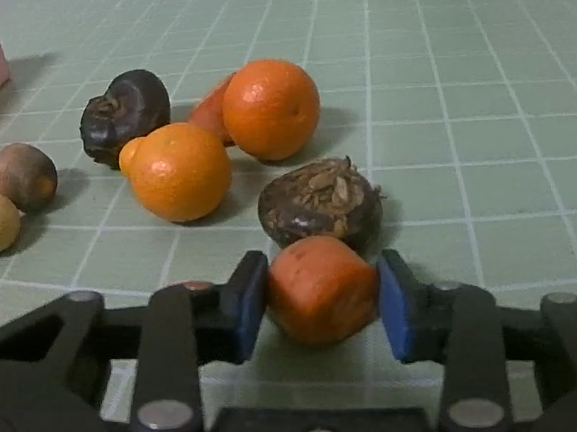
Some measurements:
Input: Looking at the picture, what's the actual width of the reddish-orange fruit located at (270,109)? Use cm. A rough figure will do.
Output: 4 centimeters
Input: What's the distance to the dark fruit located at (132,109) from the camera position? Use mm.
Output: 237 millimeters
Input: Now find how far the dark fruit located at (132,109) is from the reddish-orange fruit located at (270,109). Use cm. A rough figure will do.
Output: 7 centimeters
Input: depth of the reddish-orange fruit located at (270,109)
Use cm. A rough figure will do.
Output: 21 centimeters
